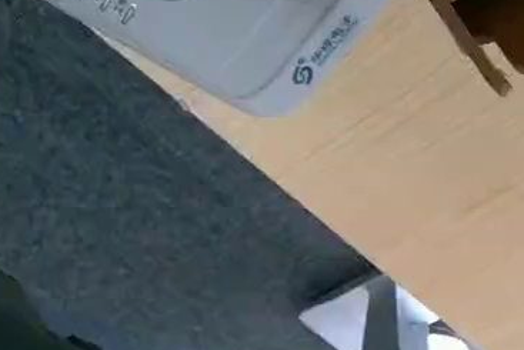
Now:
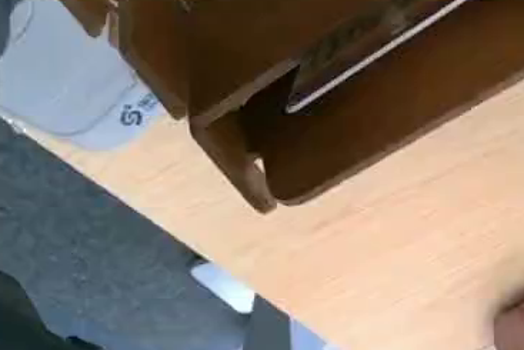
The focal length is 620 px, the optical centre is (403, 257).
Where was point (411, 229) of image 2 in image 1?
out of view
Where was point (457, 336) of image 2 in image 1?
out of view
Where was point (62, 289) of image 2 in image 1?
[181, 341]
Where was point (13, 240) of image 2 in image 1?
[138, 295]
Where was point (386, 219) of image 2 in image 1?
out of view
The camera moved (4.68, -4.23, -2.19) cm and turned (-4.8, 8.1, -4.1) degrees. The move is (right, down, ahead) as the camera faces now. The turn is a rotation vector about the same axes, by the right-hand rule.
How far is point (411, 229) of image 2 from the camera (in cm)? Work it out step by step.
Same point in image 1: out of view, so can't triangulate
Depth ≈ 43.6 cm
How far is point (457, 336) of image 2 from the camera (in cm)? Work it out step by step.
Same point in image 1: out of view, so can't triangulate
Depth ≈ 60.0 cm
